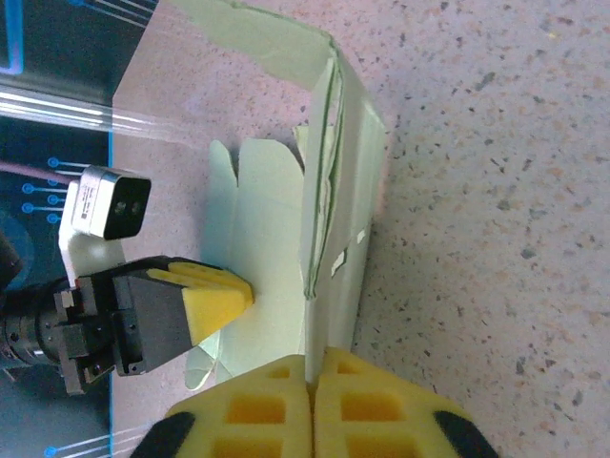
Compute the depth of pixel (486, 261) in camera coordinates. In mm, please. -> Approx. 128 millimetres.
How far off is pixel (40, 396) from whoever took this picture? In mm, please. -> Approx. 676 millimetres.
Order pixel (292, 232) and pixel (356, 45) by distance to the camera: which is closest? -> Pixel (356, 45).
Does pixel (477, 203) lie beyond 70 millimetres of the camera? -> Yes.
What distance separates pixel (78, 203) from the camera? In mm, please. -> Approx. 221 millimetres.
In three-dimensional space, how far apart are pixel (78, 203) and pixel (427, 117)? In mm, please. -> Approx. 200 millimetres.
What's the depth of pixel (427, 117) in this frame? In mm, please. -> Approx. 149 millimetres.
